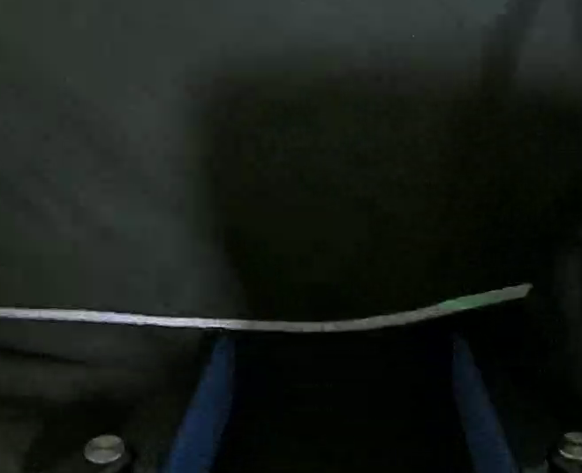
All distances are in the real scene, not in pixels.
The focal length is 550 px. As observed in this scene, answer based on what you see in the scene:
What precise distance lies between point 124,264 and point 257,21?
71 mm

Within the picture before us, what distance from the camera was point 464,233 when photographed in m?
0.12

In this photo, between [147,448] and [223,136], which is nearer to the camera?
[147,448]

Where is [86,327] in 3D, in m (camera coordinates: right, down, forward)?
(-0.055, 0.025, 0.137)

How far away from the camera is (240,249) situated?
0.13m

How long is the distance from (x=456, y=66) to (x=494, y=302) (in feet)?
0.19

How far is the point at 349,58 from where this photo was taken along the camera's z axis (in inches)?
5.08

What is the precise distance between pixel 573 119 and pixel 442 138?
1.35 inches

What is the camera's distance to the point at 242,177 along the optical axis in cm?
13.2

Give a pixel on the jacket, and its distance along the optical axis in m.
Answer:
[177, 112], 0.135 m

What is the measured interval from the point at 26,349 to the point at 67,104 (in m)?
0.07

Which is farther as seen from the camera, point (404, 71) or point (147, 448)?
point (404, 71)

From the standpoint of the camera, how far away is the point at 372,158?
128 mm

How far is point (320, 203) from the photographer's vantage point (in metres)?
0.13

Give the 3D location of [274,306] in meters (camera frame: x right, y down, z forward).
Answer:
(-0.004, 0.017, 0.131)

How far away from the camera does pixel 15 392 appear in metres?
0.14

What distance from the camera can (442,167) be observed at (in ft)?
0.41
